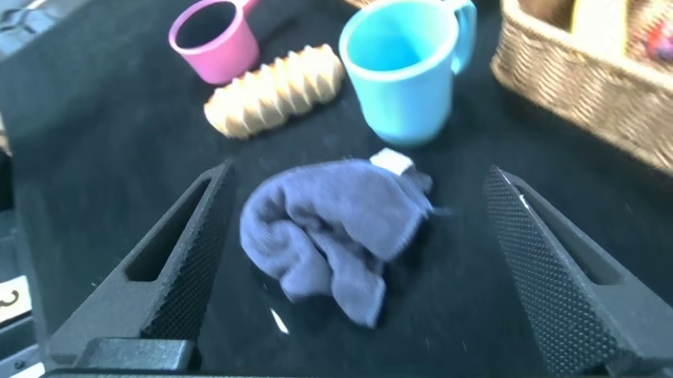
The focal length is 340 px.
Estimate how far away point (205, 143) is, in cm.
37.1
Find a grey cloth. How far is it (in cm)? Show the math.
Location: (326, 236)
Edge pixels: (247, 199), (401, 252)
Apparent size = √((401 − 247)² + (252 − 199)²) = 163 px
True size ≈ 11.9 cm
Distance from the camera = focal length × true size / apparent size = 340 × 11.9 / 163 = 24.8 cm
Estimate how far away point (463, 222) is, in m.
0.256
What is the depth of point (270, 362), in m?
0.251
